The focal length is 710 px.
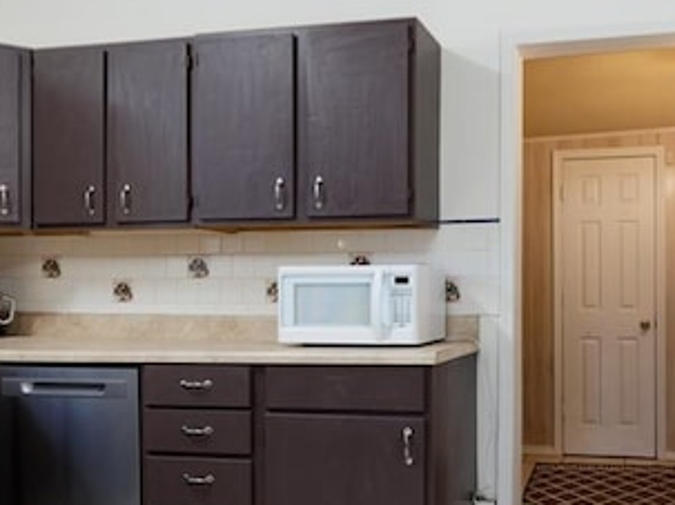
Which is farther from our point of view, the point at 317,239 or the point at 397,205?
the point at 317,239

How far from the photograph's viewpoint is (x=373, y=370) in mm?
2395

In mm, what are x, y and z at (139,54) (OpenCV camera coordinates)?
(-765, -790, 3136)

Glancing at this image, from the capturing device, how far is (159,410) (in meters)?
2.67

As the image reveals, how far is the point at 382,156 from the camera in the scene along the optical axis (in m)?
2.72

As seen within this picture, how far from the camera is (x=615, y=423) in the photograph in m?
4.87

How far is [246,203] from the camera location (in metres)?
2.94

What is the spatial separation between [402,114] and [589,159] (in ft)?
9.49

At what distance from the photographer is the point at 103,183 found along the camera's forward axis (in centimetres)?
322

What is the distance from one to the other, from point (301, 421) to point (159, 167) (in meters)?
1.25

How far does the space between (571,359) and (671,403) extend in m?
0.80

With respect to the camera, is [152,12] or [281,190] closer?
[281,190]

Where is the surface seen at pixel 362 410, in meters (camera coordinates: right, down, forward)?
(0.09, 0.54, 2.40)

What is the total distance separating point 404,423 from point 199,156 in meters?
1.39

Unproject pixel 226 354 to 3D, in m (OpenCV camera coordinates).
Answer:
(-0.37, 0.36, 2.58)

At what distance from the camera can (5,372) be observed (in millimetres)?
2928

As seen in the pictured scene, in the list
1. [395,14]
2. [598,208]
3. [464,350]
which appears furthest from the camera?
[598,208]

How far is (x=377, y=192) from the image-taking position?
8.95ft

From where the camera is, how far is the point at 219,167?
2987 millimetres

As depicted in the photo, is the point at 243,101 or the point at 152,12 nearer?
the point at 243,101

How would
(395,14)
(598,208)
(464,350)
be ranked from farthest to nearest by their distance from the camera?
(598,208), (395,14), (464,350)

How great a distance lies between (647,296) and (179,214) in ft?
11.1

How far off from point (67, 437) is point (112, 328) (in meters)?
0.82
